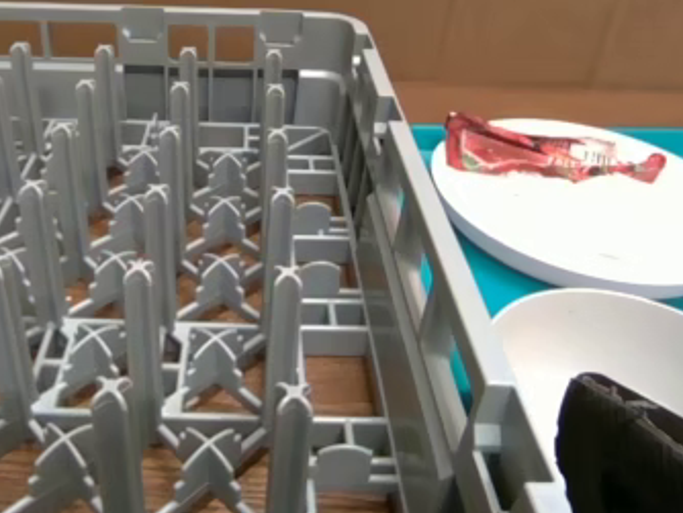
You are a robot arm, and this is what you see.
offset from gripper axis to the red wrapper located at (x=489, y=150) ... 6.5 in right / 4.6 in down
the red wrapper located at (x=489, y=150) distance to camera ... 17.6 in
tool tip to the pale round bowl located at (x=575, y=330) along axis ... 6.4 in
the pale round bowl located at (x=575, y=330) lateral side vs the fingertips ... right
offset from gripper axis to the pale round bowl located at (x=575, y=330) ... 5.9 in right / 4.9 in down
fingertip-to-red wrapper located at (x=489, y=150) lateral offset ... 6.5 in right
